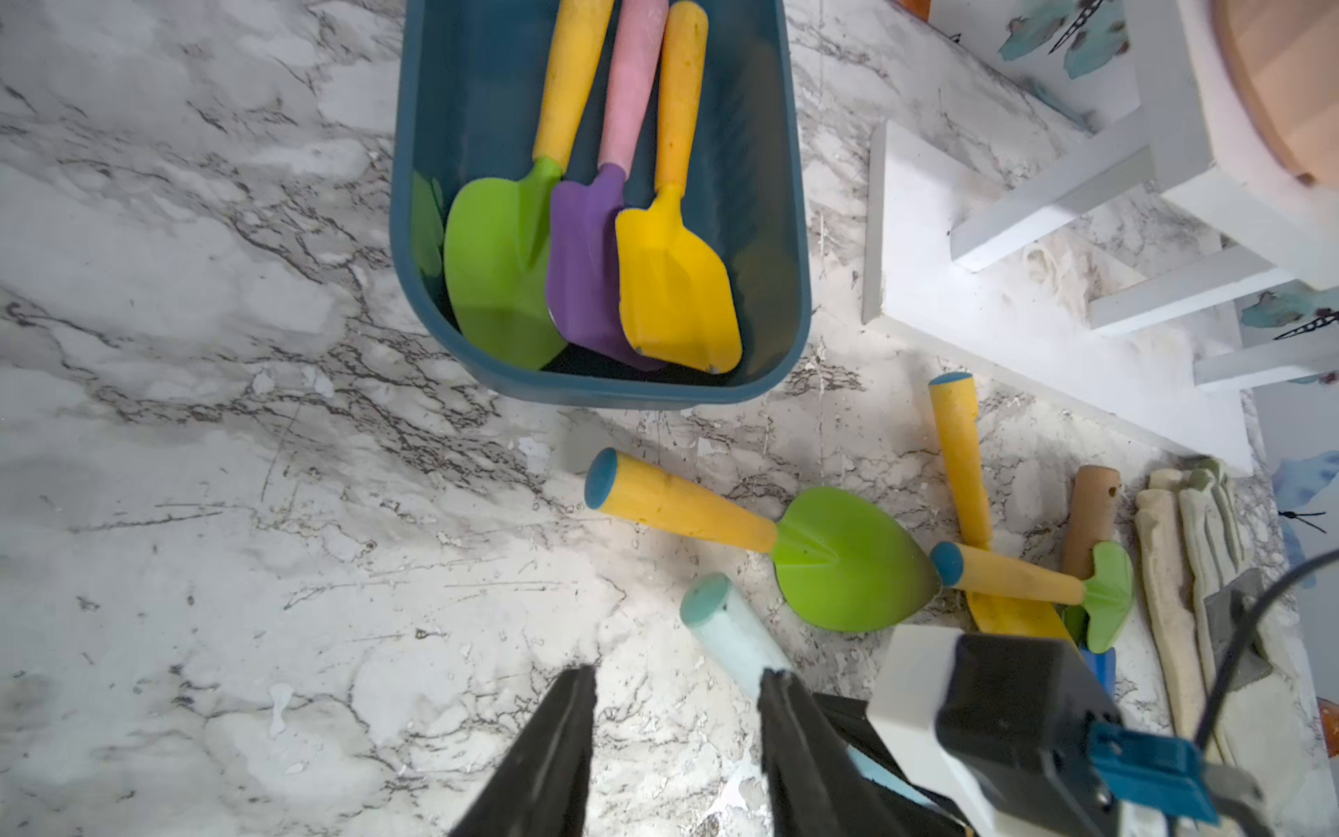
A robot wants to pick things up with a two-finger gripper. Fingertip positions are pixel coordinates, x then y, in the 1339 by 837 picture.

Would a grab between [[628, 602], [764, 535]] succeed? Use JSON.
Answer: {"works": false, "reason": "slips"}

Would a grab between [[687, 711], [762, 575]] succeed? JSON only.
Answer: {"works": true}

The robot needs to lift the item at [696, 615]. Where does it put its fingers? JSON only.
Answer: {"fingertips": [[688, 674], [748, 591]]}

